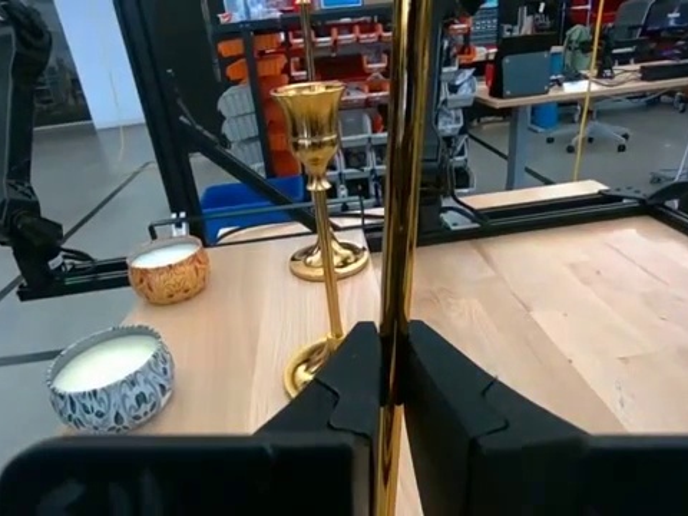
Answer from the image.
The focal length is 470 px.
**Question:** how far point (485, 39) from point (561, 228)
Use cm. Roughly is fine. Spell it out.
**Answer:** Four hundred fifty-five centimetres

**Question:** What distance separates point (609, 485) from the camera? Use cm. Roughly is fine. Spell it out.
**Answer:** Four centimetres

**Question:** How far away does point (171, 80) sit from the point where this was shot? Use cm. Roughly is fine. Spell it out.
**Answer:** Sixty centimetres

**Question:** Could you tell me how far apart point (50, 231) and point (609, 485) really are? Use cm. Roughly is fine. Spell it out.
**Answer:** Eighty-one centimetres

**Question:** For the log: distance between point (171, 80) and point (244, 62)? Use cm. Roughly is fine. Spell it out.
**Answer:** Two hundred seventeen centimetres

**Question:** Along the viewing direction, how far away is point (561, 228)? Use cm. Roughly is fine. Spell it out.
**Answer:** Seventy-four centimetres

